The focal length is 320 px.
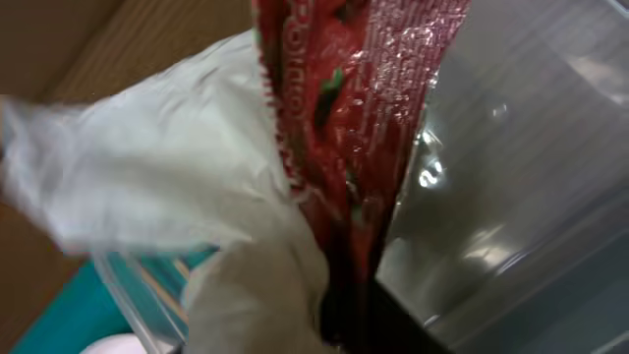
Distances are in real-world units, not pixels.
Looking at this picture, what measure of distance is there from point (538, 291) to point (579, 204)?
0.200 feet

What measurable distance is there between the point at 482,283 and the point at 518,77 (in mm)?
137

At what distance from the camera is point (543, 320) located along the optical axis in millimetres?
202

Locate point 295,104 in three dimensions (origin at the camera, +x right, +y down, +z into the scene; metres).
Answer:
(-0.005, -0.021, 0.095)

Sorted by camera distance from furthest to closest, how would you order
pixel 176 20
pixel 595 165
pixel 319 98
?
pixel 176 20 → pixel 595 165 → pixel 319 98

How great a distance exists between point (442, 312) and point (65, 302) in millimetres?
339

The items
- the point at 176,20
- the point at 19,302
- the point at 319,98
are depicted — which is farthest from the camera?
the point at 19,302

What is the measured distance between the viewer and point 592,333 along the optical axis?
0.641ft

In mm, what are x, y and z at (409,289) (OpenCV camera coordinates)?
(68, 80, 223)

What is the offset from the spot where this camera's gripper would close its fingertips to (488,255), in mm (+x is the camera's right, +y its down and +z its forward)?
(117, 18, 115)

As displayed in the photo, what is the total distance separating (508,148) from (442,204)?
54mm

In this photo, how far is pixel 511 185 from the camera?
8.08 inches

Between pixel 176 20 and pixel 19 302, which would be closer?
pixel 176 20

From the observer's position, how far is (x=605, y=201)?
19.2 centimetres

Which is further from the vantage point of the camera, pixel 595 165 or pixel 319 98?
pixel 595 165

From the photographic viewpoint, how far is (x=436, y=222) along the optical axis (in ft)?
0.715

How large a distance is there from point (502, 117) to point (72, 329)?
1.331ft

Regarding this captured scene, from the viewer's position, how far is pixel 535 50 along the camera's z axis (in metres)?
0.200

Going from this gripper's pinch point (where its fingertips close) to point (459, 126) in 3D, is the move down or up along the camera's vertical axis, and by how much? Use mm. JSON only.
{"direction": "up", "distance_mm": 68}

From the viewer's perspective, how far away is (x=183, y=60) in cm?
26.7

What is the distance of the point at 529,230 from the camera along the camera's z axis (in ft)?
0.668

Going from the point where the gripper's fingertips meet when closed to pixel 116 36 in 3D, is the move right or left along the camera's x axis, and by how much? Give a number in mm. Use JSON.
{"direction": "left", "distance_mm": 172}

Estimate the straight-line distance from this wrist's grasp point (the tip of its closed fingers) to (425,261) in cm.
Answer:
15.0

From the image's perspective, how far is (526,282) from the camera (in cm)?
20.5

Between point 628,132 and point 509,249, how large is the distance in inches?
3.80

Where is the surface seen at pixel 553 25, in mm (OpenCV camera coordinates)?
(152, -94, 198)
